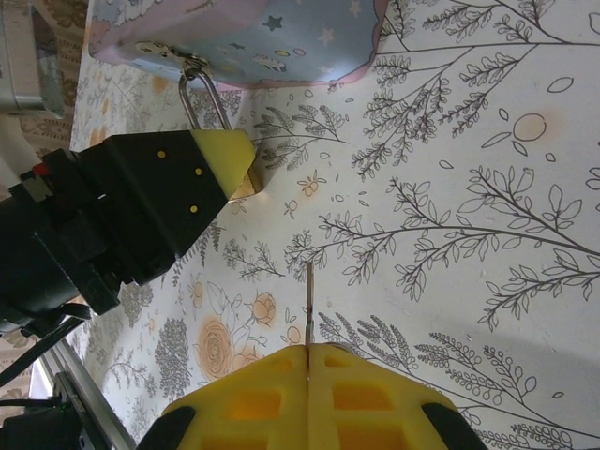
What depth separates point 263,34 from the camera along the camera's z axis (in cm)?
14.0

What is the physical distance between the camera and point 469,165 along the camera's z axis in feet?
0.41

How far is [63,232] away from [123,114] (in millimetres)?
312

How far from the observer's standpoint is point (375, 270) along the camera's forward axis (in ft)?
0.49

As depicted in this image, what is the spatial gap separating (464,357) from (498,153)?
2.69 inches

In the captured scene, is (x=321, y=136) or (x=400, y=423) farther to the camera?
(x=321, y=136)

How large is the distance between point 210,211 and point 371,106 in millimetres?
86

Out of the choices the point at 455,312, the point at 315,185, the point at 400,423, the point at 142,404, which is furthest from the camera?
the point at 142,404

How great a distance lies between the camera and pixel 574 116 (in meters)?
0.10

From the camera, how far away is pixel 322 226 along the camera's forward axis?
17.3 centimetres

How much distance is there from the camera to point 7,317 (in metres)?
0.15

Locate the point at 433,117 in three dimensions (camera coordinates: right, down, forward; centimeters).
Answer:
(4.9, -4.0, 13.7)

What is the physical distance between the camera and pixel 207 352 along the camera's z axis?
0.770ft

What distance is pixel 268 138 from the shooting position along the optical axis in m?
0.21

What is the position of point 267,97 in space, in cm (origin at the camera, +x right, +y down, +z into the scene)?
(-2.0, -7.4, 21.3)

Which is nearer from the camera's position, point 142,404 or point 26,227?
point 26,227

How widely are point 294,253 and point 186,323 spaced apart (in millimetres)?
122

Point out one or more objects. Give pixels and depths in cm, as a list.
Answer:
- key (308, 300): 17.2 cm
